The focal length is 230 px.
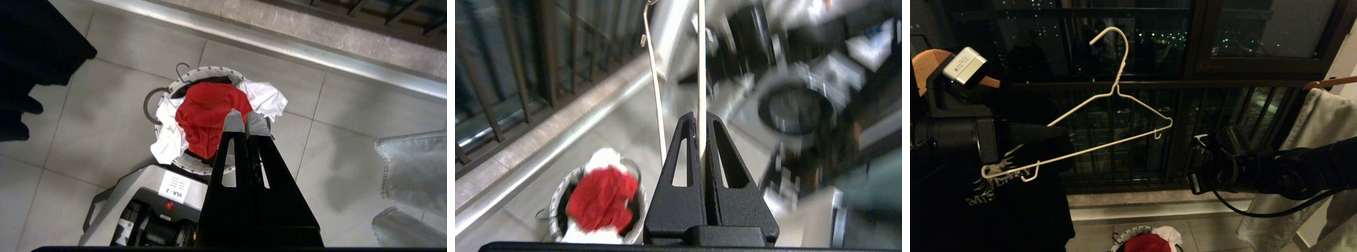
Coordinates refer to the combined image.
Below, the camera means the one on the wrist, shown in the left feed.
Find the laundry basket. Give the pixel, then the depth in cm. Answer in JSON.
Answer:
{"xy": [209, 71], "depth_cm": 76.9}

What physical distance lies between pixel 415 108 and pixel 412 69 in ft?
1.11

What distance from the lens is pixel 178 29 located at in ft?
3.55

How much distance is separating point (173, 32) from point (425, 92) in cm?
118.2

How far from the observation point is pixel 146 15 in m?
1.04

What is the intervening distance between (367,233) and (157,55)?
130.0cm

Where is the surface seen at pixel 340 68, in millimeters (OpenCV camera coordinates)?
(516, -260, 1005)

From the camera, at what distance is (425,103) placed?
105.0cm

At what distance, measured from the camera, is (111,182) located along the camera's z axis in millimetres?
1095

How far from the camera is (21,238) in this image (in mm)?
1104

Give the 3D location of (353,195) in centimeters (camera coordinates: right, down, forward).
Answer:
(59.9, 31.9, 105.0)

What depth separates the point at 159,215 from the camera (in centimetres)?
82.9

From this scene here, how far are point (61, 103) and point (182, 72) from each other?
63.6 centimetres

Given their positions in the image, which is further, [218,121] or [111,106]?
[111,106]

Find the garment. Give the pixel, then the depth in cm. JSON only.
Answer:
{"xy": [209, 108], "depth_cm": 67.1}

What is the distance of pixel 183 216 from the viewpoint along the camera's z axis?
826 millimetres

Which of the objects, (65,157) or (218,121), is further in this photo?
(65,157)

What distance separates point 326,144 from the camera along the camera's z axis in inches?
41.97

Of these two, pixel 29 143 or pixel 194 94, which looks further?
pixel 29 143
